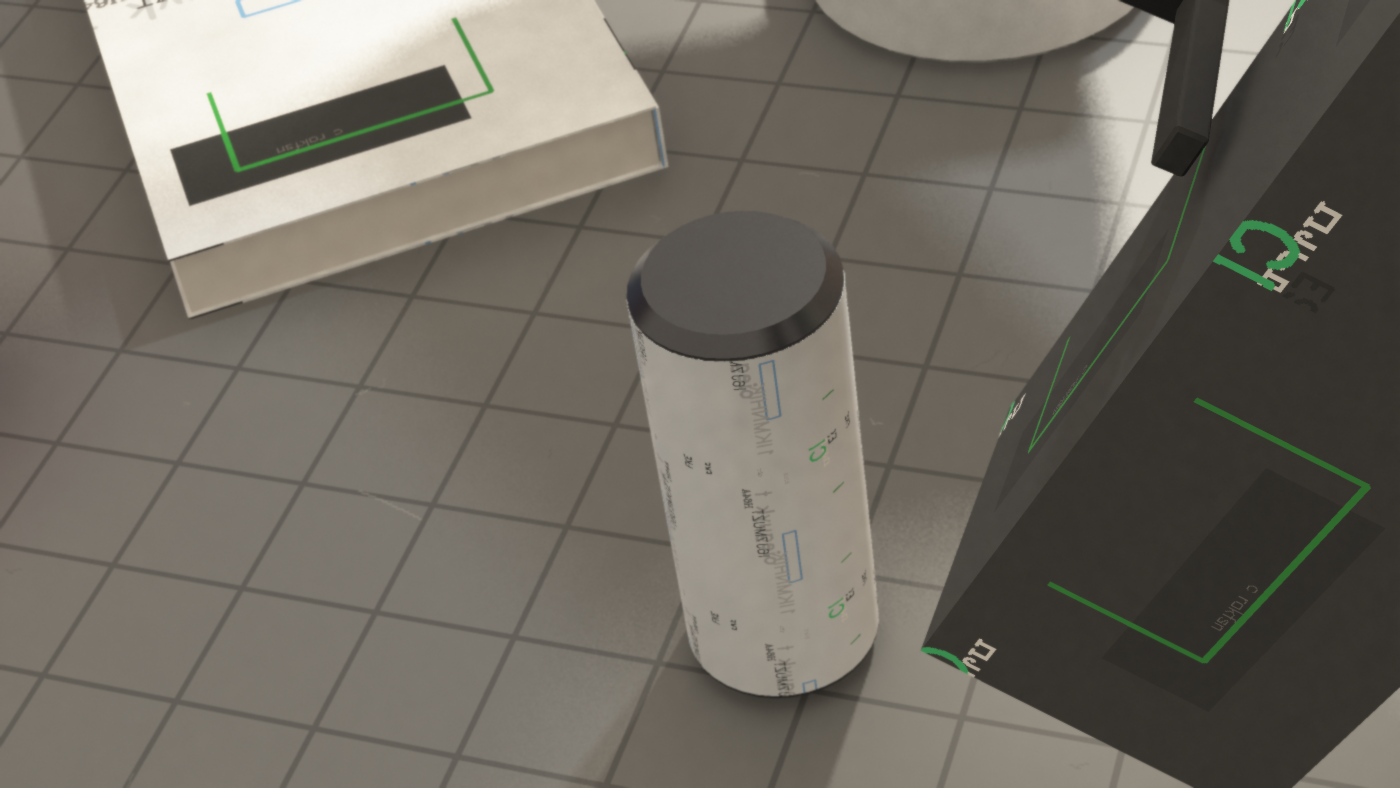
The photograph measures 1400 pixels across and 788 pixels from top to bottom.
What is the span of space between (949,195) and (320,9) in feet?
0.791

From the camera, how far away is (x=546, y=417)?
76.8 centimetres

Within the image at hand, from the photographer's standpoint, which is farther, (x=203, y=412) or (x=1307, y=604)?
(x=203, y=412)

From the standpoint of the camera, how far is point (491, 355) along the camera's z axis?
79.2 cm

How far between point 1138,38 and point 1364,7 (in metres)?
0.520

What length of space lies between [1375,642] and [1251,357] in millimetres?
66

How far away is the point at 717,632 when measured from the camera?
26.08 inches

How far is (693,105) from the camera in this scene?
873 millimetres

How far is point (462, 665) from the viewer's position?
70.0 cm

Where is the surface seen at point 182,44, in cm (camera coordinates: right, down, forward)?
(-18.4, -12.4, 89.0)

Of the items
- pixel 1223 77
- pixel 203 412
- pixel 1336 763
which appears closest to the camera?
pixel 1336 763

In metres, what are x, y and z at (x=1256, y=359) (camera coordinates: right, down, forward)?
(0.086, -0.005, 0.388)

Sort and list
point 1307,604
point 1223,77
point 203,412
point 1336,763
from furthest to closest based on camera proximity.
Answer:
point 1223,77 → point 203,412 → point 1336,763 → point 1307,604

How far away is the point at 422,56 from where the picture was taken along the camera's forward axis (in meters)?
0.868

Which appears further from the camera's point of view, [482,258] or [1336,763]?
[482,258]

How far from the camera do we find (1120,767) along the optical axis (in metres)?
0.649

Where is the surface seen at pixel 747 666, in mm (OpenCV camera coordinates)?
(13, 73, 667)

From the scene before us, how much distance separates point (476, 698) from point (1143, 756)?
26.7cm

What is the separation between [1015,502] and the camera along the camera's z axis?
0.445m

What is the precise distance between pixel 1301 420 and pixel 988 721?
0.284 metres

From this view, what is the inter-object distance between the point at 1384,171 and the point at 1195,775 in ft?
0.498

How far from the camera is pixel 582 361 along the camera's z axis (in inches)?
30.90
